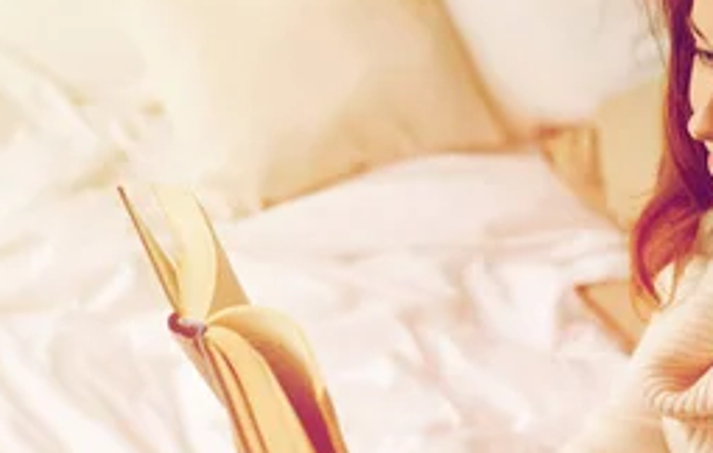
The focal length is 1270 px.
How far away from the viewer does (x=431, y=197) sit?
153 centimetres

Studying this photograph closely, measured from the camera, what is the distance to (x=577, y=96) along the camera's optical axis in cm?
165

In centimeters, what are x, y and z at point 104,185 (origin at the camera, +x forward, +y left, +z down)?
(156, 30, -5)

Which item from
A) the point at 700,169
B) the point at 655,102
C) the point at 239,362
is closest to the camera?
the point at 239,362

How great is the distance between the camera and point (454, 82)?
5.38ft

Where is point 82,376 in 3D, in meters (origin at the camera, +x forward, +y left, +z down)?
(1.27, 0.26, 0.14)

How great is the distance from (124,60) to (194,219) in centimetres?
95

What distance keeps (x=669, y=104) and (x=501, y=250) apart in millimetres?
634

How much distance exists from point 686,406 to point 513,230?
2.15 ft

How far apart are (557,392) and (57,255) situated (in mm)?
548

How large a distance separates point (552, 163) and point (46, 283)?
68 centimetres

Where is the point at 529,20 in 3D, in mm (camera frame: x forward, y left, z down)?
(1641, -225, -267)

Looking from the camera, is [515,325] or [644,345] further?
[515,325]

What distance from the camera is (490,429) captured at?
3.95 ft

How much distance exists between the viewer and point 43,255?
4.57 ft

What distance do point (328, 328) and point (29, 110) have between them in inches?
21.6

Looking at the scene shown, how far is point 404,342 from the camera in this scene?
1.31 meters

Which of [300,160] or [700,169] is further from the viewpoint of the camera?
[300,160]

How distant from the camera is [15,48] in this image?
169 centimetres

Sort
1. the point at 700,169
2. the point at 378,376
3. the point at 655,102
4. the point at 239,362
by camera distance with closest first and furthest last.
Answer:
1. the point at 239,362
2. the point at 700,169
3. the point at 378,376
4. the point at 655,102

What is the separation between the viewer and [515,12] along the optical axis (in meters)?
1.65

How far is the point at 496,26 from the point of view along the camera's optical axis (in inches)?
65.6
